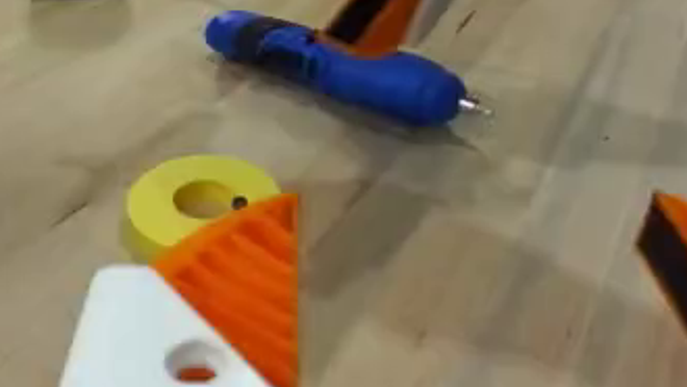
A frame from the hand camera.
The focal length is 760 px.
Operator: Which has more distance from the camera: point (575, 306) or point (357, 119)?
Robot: point (357, 119)
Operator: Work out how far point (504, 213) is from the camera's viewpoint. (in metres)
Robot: 0.467
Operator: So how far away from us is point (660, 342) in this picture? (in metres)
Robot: 0.392
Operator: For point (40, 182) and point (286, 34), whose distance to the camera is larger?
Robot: point (286, 34)
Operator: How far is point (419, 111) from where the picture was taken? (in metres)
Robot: 0.518
